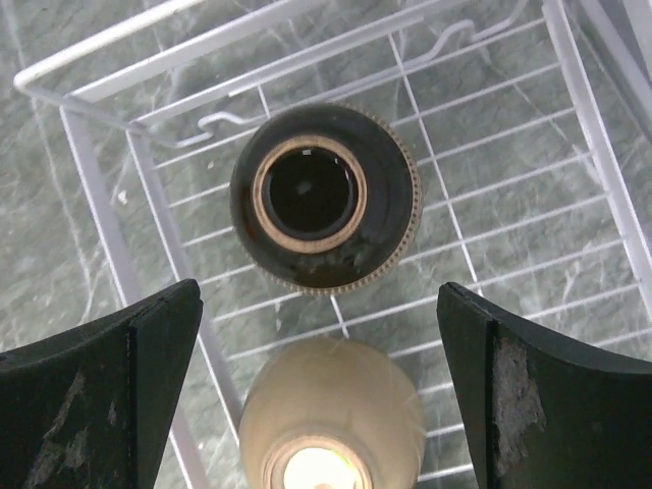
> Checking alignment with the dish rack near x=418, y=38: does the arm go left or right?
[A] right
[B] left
A
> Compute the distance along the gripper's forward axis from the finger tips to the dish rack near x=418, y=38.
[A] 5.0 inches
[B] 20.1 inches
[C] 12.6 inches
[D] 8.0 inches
D
